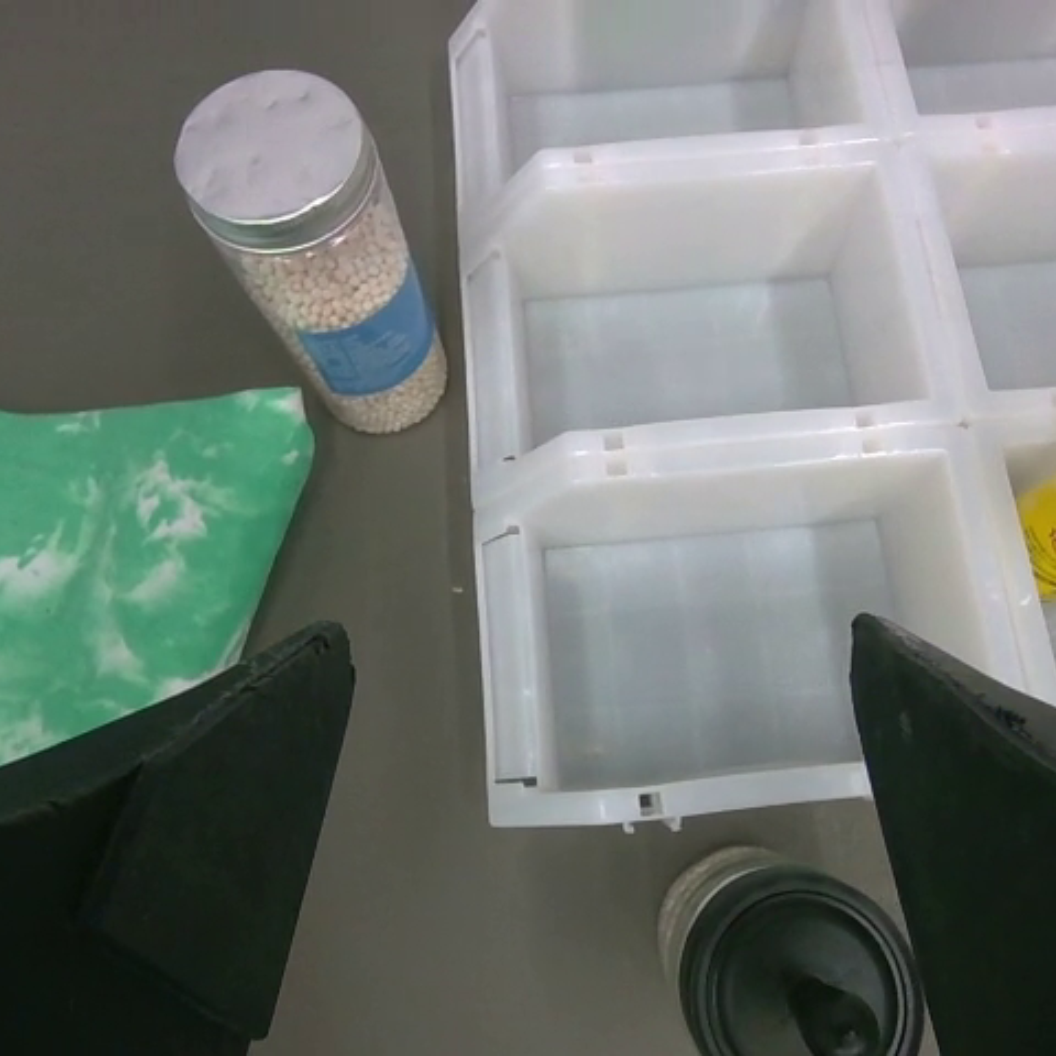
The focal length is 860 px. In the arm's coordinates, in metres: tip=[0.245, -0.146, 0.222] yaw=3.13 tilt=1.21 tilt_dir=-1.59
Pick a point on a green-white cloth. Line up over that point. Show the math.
Green-white cloth: pixel (75, 562)
Going straight down, the gripper lands at: (592, 749)
Offset right in the image ≈ -0.207 m
Offset up in the image ≈ 0.070 m
Image right, in the arm's axes = (cos(yaw), sin(yaw)) = (cos(3.13), sin(3.13)) = (-1.000, 0.012)
Image up, in the arm's axes = (-sin(yaw), cos(yaw)) = (-0.012, -1.000)
Move = offset right · image right + offset up · image up = -0.207 · (-1.000, 0.012) + 0.070 · (-0.012, -1.000) = (0.206, -0.072) m
Target = tip + move = (0.245, -0.146) + (0.206, -0.072) = (0.451, -0.218) m
Distance to move = √(0.206² + (-0.072)²) = 0.218 m
Lined up before the move (within 0.02 m)? 0.218 ≥ 0.02, so no
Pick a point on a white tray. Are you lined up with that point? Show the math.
White tray: pixel (804, 295)
Going straight down, the gripper lands at: (592, 749)
Offset right in the image ≈ 0.100 m
Offset up in the image ≈ 0.206 m
Image right, in the arm's axes = (cos(yaw), sin(yaw)) = (cos(3.13), sin(3.13)) = (-1.000, 0.012)
Image up, in the arm's axes = (-sin(yaw), cos(yaw)) = (-0.012, -1.000)
Move = offset right · image right + offset up · image up = 0.100 · (-1.000, 0.012) + 0.206 · (-0.012, -1.000) = (-0.102, -0.205) m
Target = tip + move = (0.245, -0.146) + (-0.102, -0.205) = (0.143, -0.351) m
Distance to move = √((-0.102)² + (-0.205)²) = 0.229 m
Lined up (within 0.02 m)? 0.229 ≥ 0.02, so no
